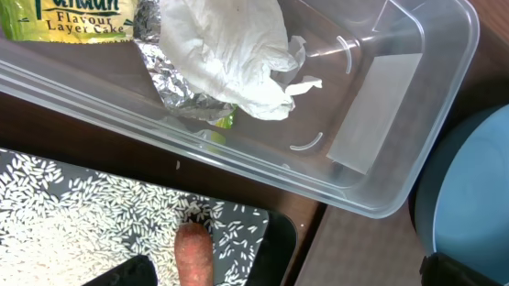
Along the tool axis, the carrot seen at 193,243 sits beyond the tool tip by 0.094 m.
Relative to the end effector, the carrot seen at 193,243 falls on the left.
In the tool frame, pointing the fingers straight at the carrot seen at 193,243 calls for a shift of 0.065 m to the left and 0.071 m down.
